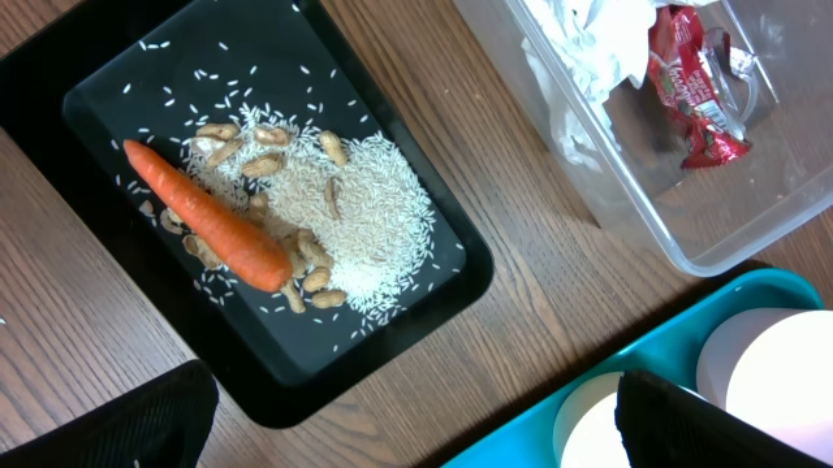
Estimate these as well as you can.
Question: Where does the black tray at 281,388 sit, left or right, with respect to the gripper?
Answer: left

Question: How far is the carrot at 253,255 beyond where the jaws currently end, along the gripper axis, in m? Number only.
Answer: 0.156

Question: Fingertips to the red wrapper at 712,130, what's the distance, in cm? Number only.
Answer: 24.6

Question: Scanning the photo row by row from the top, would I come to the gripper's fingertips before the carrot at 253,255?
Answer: no

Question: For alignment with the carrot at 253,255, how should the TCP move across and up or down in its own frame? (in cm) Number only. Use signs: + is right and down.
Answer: -10.1, 5.3

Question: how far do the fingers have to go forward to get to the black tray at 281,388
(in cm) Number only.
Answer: 15.3

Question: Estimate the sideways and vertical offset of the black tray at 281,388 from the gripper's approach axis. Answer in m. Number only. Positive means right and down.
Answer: -0.098, 0.160

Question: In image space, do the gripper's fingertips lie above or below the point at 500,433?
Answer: above

